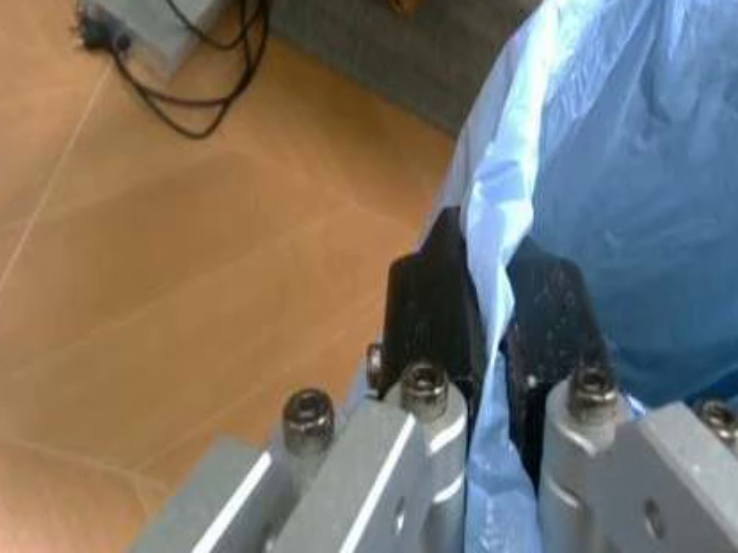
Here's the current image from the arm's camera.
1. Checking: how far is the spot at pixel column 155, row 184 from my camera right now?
839 millimeters
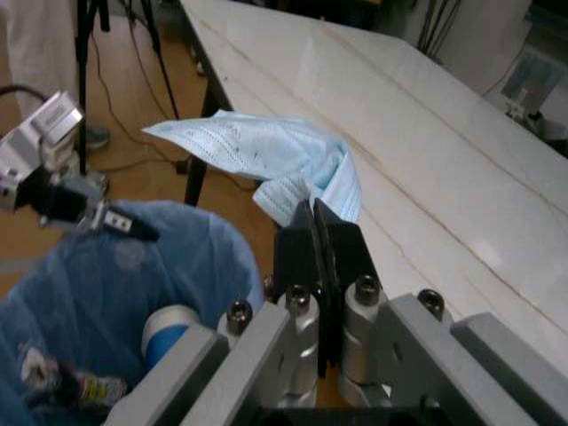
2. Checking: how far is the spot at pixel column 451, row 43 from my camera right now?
2416 millimeters
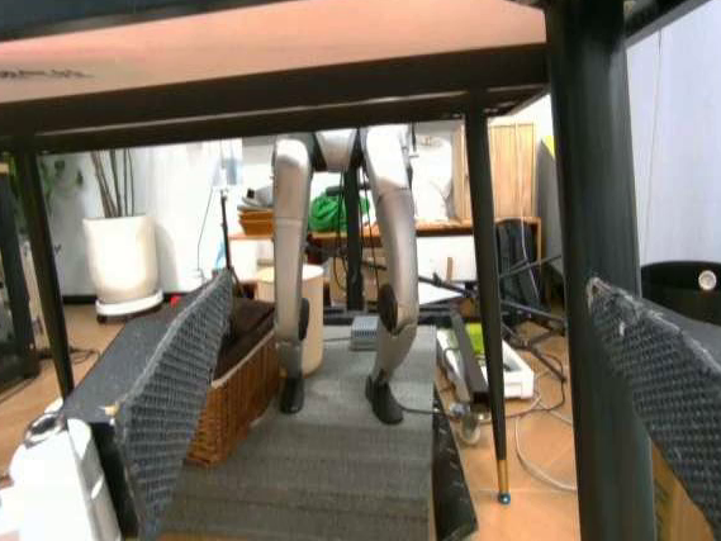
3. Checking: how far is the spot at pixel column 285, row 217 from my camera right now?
1018 millimeters
